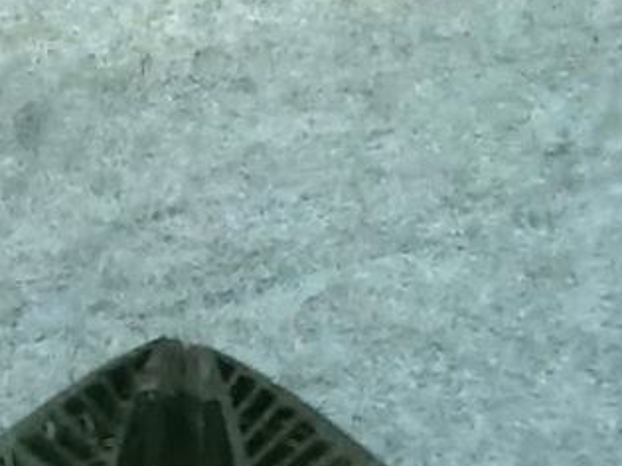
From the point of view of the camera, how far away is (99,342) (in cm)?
17.9

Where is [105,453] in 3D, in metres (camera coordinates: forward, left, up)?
(0.103, 0.024, -0.025)

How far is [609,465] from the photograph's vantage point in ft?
0.573

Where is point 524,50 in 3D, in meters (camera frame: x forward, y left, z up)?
(0.209, -0.049, 0.042)

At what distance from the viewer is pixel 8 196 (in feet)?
0.623

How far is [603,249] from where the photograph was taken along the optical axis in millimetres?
191

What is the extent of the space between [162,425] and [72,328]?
70 millimetres

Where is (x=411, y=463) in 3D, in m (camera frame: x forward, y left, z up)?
(0.174, -0.019, -0.044)

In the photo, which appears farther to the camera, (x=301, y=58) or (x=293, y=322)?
(x=301, y=58)

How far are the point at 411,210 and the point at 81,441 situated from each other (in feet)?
0.347

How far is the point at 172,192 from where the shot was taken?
19.2 centimetres

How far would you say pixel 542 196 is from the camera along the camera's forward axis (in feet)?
0.641

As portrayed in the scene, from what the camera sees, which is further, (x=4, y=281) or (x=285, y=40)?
(x=285, y=40)

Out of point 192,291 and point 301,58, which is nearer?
point 192,291

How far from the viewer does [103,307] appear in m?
0.182

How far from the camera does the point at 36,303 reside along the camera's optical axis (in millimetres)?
182

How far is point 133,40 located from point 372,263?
0.254ft

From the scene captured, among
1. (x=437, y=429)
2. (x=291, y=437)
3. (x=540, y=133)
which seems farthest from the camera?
(x=540, y=133)

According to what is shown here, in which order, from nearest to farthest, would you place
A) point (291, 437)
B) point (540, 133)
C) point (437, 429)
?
point (291, 437) < point (437, 429) < point (540, 133)

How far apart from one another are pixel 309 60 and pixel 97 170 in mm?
55

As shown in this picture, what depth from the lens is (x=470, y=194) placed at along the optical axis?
0.195 meters

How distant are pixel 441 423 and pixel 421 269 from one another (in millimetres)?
32

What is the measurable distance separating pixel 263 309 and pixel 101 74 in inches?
2.67
